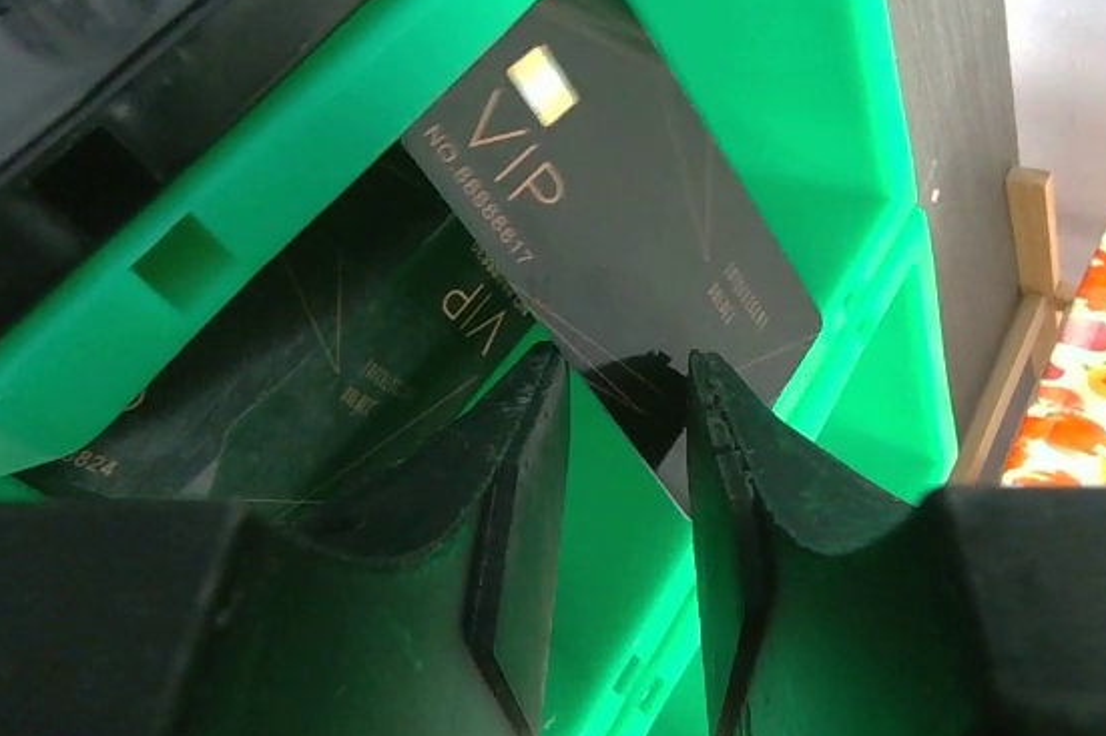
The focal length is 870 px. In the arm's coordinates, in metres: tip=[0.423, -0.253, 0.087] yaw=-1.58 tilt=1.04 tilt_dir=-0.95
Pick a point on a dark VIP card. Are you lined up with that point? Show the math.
Dark VIP card: at (565, 149)
Going straight down, the gripper lands at: (623, 374)
Offset right in the picture ≈ -0.009 m
Offset up in the picture ≈ 0.040 m
Picture right, in the arm's axes = (cos(yaw), sin(yaw)) = (cos(-1.58), sin(-1.58)) = (-0.009, -1.000)
Picture up, in the arm's axes = (-sin(yaw), cos(yaw)) = (1.000, -0.009)
Move = offset right × picture right + offset up × picture up = -0.009 × (-0.009, -1.000) + 0.040 × (1.000, -0.009) = (0.040, 0.009) m
Target = tip + move = (0.423, -0.253) + (0.040, 0.009) = (0.463, -0.244) m
Length of the move = √(0.040² + 0.009²) = 0.041 m
Lined up (within 0.02 m)? 0.041 ≥ 0.02, so no
